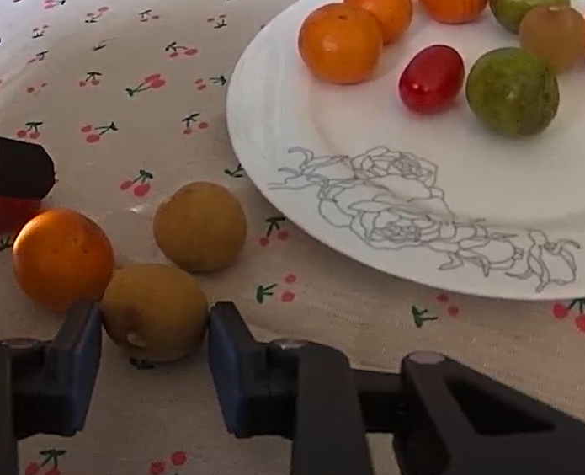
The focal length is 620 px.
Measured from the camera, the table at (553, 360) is 15.6cm away.
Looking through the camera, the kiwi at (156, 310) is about 14.0cm away.
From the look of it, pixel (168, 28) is 30.2cm from the camera.
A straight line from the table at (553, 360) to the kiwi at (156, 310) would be 10.4cm long.
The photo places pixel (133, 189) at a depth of 22.1cm.
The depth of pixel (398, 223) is 18.1cm.
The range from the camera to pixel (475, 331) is 16.5cm.
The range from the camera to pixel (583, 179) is 19.1cm.
